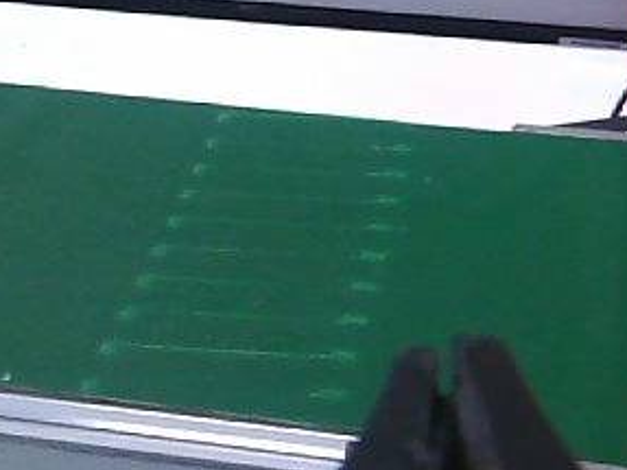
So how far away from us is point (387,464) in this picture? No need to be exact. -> Somewhere near 9 centimeters.
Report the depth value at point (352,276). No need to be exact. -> Its depth is about 36 centimeters.
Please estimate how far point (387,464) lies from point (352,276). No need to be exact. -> Straight line: 28 centimeters.
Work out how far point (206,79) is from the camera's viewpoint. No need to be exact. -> Roughly 58 centimeters.
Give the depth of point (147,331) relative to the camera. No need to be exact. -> It's about 35 centimeters away.
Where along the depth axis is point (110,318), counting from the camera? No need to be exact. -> I'd say 36 centimeters.
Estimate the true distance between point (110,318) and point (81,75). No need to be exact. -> I'd say 26 centimeters.
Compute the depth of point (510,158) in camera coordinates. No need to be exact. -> Roughly 40 centimeters from the viewpoint.
